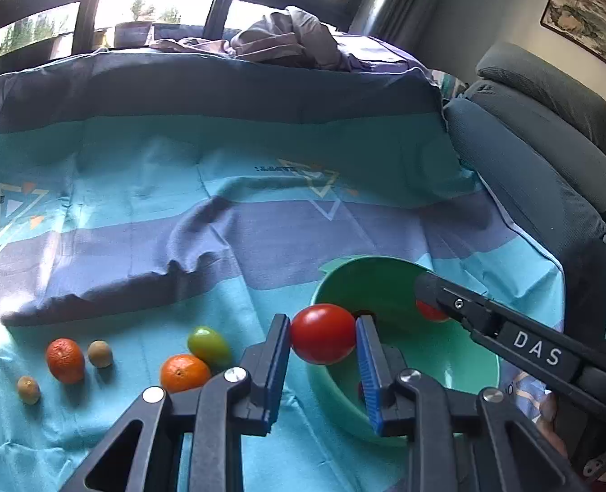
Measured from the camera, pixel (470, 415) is 5.6 centimetres away.
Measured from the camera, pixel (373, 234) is 46.2 centimetres away.
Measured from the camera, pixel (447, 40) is 91.4 centimetres away.
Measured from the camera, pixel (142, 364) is 21.0 centimetres away.
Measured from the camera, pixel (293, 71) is 50.3 centimetres away.
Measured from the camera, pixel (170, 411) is 6.4 centimetres away.
